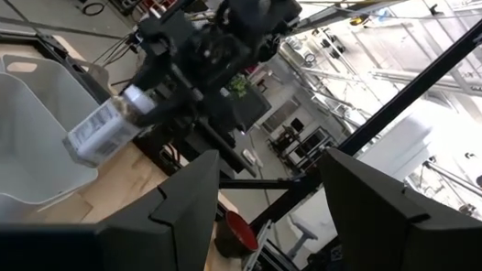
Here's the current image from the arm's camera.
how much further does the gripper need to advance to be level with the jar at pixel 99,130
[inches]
~8.9in

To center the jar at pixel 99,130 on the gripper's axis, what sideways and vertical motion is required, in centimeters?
left: 18.5cm / down: 8.9cm

